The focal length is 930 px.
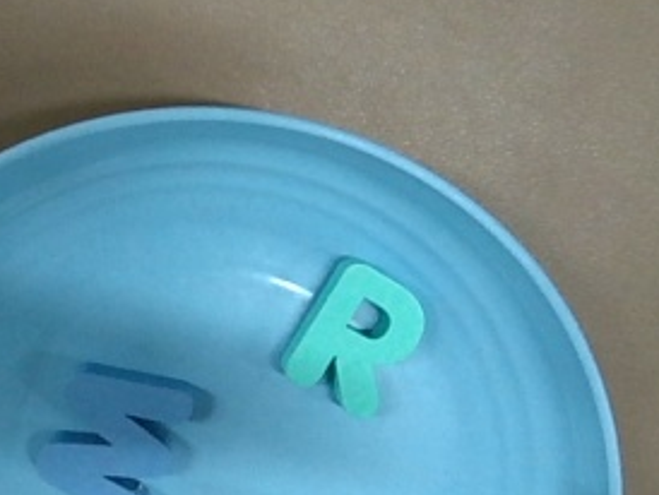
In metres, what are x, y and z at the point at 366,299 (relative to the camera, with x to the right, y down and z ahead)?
(0.008, 0.012, 0.225)

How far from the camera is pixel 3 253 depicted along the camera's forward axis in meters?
0.212

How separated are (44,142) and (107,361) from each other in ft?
0.199

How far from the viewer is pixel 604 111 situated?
237mm

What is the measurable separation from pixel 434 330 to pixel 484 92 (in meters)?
0.059

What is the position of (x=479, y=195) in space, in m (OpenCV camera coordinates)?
(0.036, -0.013, 0.237)

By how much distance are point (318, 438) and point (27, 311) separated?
0.079m

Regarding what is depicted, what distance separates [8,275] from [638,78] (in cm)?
15.9

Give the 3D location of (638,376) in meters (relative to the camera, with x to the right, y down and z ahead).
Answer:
(0.078, 0.033, 0.251)

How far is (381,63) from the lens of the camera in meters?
0.227

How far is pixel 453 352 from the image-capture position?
0.770ft

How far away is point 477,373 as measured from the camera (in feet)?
0.772

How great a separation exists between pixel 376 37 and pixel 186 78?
0.046m

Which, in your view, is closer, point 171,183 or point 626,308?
point 171,183

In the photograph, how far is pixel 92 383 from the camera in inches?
8.71

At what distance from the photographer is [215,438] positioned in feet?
0.765

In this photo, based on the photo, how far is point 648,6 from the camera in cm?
23.4

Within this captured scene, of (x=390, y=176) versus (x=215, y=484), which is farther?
(x=215, y=484)

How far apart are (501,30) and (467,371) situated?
83 millimetres

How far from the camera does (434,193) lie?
210mm
